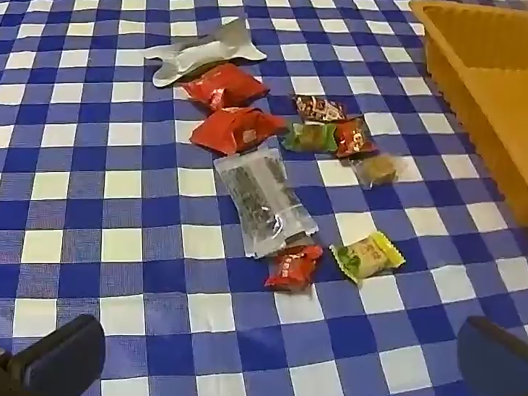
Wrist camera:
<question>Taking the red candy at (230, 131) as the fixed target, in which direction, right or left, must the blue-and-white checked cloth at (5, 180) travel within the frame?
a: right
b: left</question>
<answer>a</answer>
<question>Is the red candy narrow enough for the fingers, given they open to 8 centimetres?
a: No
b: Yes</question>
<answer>b</answer>
